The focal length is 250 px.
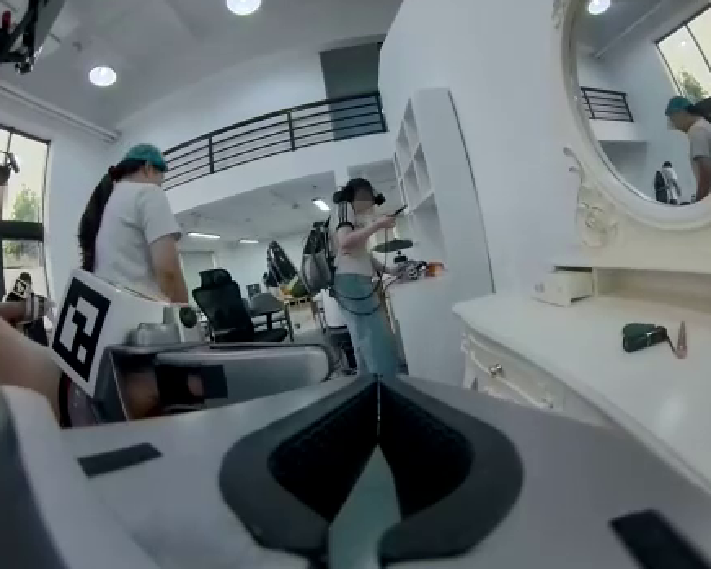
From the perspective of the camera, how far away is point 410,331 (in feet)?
4.448

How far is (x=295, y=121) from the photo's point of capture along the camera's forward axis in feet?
10.948

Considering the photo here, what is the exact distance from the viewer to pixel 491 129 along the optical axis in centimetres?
87.5

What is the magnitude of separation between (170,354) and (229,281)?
234.7 cm

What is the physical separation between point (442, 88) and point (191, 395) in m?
1.671

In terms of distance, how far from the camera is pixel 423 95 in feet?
3.713

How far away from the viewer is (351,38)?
2897 millimetres

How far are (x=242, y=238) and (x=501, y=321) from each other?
5.704 meters

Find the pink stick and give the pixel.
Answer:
(680, 339)

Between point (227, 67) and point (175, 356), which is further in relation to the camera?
point (227, 67)

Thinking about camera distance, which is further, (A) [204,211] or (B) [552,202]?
(A) [204,211]

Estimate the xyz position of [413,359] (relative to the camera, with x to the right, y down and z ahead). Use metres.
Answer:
(0.323, 0.433, 1.373)

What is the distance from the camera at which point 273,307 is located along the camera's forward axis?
2.610 m

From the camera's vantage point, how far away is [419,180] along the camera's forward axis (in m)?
1.415

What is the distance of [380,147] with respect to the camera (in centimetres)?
319.0

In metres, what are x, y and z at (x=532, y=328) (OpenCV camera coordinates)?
(0.355, 0.099, 0.430)

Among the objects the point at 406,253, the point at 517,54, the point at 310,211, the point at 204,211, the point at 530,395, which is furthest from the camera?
the point at 310,211

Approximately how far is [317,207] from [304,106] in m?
1.861
